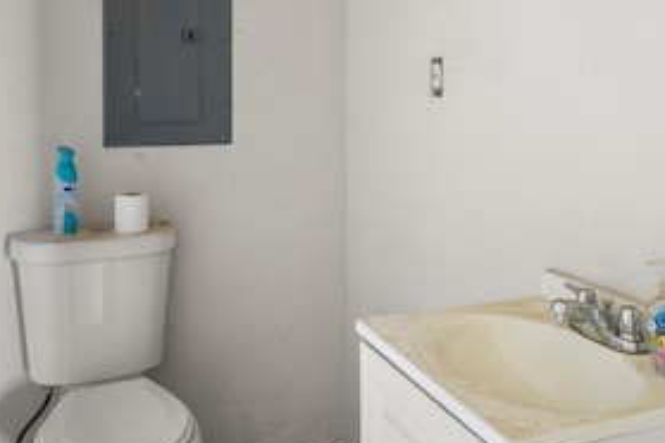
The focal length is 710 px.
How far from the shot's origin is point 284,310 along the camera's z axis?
2436mm

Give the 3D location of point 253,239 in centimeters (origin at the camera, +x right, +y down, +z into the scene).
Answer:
(-25, 5, 236)

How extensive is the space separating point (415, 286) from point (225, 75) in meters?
0.89

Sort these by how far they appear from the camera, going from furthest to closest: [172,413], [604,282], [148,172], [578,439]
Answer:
[148,172] → [172,413] → [604,282] → [578,439]

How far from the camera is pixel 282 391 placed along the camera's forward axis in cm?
248

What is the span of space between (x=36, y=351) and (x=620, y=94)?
5.41 feet

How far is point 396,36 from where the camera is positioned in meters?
1.98

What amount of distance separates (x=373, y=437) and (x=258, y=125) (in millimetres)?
1241

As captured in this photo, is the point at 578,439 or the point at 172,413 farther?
the point at 172,413

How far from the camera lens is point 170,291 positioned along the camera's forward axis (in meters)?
2.30

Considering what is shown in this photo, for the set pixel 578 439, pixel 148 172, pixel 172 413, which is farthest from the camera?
pixel 148 172

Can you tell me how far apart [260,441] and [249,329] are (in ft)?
1.22

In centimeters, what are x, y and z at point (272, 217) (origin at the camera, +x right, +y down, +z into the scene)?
(-19, -2, 237)

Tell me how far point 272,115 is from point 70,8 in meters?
0.69

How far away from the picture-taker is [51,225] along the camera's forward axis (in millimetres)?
2148

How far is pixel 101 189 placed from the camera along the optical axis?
7.11 feet

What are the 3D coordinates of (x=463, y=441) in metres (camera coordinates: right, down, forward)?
(0.18, 0.29, 1.01)

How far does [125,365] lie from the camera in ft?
6.98

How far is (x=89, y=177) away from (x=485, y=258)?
3.94 feet

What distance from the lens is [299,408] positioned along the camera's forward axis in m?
2.51

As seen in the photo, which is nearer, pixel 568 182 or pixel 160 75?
pixel 568 182

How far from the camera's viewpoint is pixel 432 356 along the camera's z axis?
1.17 metres

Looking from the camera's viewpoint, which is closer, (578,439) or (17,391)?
(578,439)
